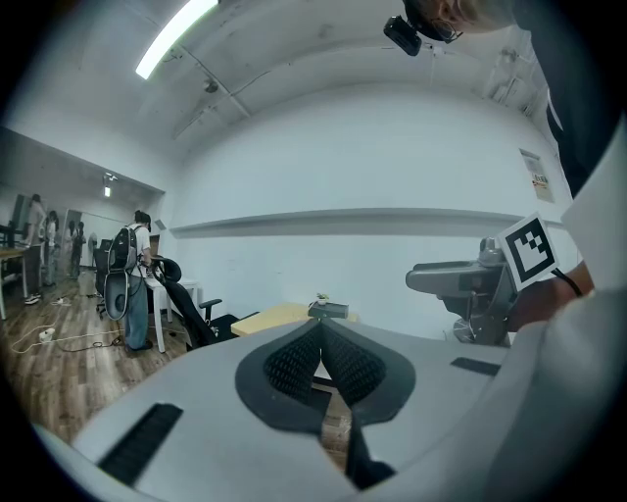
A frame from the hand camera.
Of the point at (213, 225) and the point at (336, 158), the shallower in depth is the point at (336, 158).
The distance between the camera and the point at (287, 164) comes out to one hundred twenty-five centimetres.
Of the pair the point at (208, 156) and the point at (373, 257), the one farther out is the point at (208, 156).
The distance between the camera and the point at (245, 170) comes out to one hundred forty-two centimetres.
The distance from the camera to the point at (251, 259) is one hundred forty-two centimetres.
